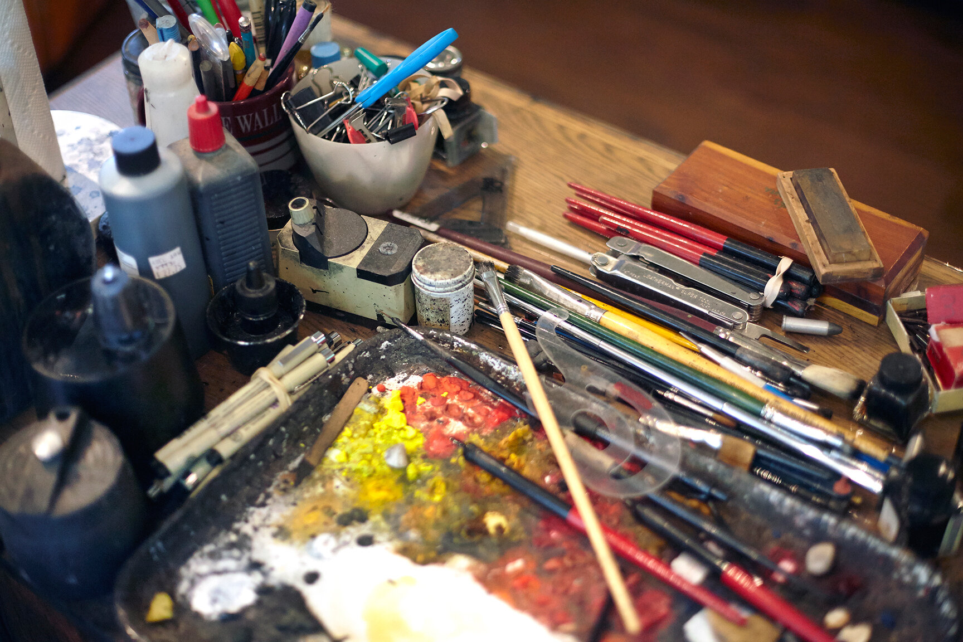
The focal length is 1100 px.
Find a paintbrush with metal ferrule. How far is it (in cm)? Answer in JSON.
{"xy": [704, 390], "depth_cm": 60.5}
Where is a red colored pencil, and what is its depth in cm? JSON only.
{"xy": [681, 248], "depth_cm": 68.7}
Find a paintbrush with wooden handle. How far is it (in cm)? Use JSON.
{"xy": [562, 455], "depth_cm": 54.5}
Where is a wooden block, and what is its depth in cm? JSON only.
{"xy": [773, 231], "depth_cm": 67.8}
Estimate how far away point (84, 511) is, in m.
0.49
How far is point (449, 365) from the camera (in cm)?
61.3
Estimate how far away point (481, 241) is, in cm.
70.0
